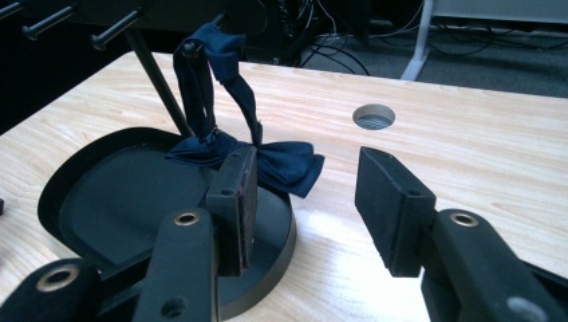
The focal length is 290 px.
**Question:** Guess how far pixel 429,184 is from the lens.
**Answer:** About 0.276 metres.

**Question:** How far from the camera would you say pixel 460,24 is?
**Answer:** About 1.653 metres.

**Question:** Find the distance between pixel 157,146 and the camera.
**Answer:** About 0.380 metres.

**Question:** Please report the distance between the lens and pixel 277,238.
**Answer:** About 0.262 metres.

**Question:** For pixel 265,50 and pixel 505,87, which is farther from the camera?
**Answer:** Pixel 265,50.

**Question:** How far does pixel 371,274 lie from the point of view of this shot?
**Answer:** About 0.230 metres.

